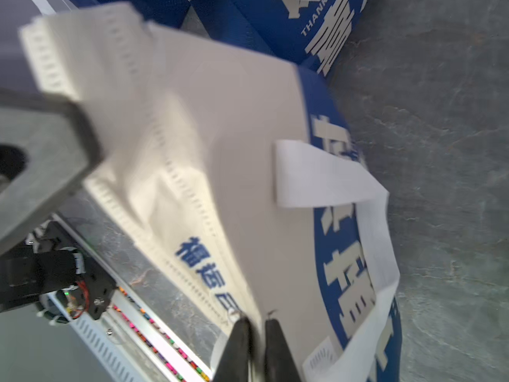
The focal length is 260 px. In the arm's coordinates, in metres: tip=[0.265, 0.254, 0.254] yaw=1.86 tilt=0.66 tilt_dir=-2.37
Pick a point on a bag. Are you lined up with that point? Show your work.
Bag: at (284, 9)
Where the gripper would land, going straight down: (322, 256)
Offset right in the picture ~ -0.012 m
Offset up in the picture ~ 0.201 m
Picture right, in the arm's axes = (cos(yaw), sin(yaw)) = (cos(1.86), sin(1.86)) = (-0.285, 0.958)
Picture up, in the arm's axes = (-sin(yaw), cos(yaw)) = (-0.958, -0.285)
Move = offset right * picture right + offset up * picture up = -0.012 * (-0.285, 0.958) + 0.201 * (-0.958, -0.285) = (-0.189, -0.069) m
New position = tip + move = (0.265, 0.254) + (-0.189, -0.069) = (0.076, 0.185) m
Length of the move = sqrt((-0.189)**2 + (-0.069)**2) = 0.201 m
Lined up (within 0.02 m)? 0.201 >= 0.02, so no
